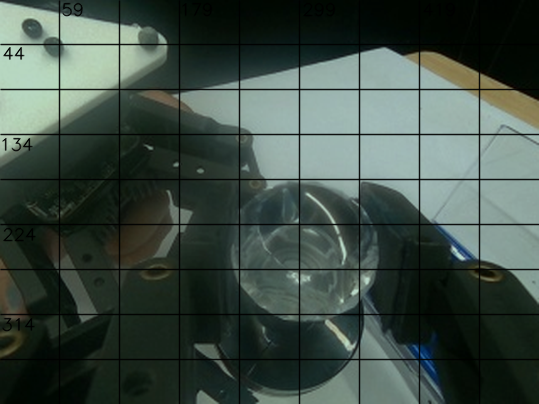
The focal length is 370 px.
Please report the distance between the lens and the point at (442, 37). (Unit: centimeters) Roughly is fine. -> 132 cm or so.
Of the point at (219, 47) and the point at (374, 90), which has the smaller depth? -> The point at (374, 90).
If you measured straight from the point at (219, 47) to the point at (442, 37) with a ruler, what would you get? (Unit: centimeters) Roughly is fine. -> 83 cm or so.
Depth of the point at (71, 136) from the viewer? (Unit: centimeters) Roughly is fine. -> Its depth is about 13 cm.
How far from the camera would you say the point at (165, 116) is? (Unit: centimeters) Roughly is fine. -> 15 cm, roughly.
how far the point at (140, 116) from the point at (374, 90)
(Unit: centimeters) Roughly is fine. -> I'd say 39 cm.
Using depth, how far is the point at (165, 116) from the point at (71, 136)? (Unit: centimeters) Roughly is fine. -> Looks like 4 cm.
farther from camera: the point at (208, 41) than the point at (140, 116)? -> Yes.
